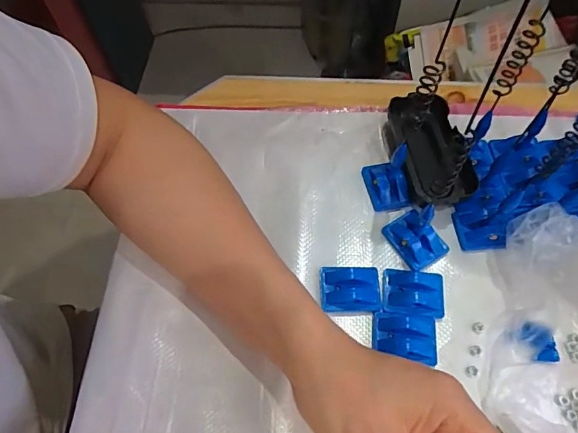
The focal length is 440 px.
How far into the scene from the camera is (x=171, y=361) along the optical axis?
1.009ft

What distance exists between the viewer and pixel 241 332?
29.2 centimetres

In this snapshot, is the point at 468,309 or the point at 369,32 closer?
the point at 468,309

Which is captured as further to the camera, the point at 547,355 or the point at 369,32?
the point at 369,32

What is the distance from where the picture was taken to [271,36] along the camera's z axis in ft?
5.57

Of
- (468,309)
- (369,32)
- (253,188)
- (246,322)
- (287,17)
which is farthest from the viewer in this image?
(287,17)

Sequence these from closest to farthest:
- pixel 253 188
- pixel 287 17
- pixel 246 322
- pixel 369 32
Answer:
1. pixel 246 322
2. pixel 253 188
3. pixel 369 32
4. pixel 287 17

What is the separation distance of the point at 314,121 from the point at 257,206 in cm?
10.6

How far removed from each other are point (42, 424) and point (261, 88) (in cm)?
37.1

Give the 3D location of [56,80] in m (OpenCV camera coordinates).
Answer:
(-0.143, -0.084, 0.268)

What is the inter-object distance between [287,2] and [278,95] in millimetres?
1317

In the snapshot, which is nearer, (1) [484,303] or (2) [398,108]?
(1) [484,303]

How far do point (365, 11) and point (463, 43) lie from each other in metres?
0.34

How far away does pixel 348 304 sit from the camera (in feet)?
1.04

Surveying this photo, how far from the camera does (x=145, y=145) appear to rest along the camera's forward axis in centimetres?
32.0

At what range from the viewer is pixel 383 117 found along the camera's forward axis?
413mm

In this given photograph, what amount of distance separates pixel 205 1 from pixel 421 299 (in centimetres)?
161.8

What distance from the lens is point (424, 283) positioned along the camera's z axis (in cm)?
32.2

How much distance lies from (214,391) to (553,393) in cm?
22.8

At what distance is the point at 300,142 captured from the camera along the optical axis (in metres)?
0.39

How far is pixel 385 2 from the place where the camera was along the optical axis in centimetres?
121.9

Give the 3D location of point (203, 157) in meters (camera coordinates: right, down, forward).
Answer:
(-0.065, -0.045, 0.330)

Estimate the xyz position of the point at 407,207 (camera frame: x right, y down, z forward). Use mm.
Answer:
(98, -8, 363)
